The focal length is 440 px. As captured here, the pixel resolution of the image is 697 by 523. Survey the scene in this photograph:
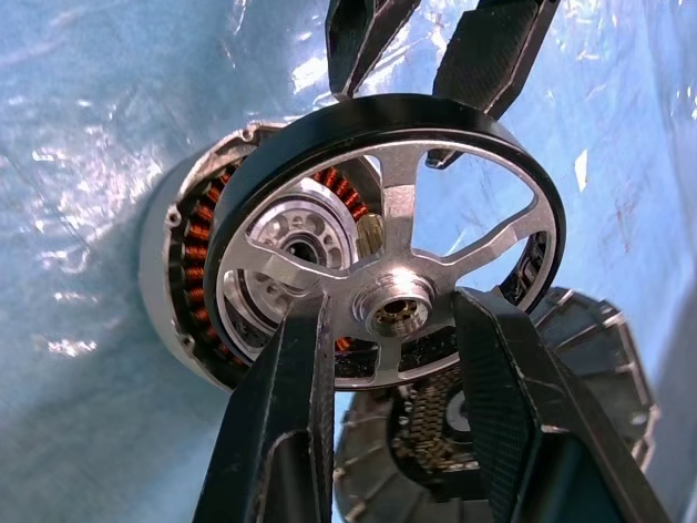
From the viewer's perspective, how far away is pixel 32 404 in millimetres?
128

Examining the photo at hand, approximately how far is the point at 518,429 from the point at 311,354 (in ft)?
0.110

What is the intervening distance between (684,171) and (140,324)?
65.1 centimetres

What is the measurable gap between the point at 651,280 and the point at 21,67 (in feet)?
1.849

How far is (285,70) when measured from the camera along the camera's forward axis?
17.6 cm

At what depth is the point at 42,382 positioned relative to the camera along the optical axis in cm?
12.9

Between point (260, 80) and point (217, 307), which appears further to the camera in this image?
point (260, 80)

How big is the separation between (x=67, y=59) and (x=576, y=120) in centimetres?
35.1

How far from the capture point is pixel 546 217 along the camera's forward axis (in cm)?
9.6

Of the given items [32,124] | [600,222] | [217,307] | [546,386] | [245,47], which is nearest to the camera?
[546,386]

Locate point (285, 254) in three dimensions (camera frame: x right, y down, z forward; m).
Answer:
(-0.013, -0.001, 0.092)

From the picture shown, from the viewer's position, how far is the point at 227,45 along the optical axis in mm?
160

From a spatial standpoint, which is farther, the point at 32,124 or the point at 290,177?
the point at 32,124

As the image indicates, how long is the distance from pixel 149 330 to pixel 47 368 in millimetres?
30

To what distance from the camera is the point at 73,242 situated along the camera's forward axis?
0.132 m

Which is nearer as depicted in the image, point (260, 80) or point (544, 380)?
point (544, 380)

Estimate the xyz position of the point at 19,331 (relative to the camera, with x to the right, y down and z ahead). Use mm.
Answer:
(-95, 20, 125)

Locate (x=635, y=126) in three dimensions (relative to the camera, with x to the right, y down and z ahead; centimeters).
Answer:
(28.5, -13.3, 43.3)

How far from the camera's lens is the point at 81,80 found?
0.131 meters

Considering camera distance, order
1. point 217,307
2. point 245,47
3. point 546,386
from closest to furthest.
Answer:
point 546,386
point 217,307
point 245,47

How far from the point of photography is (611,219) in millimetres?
402

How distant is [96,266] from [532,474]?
13.1 cm

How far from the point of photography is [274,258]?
0.298ft
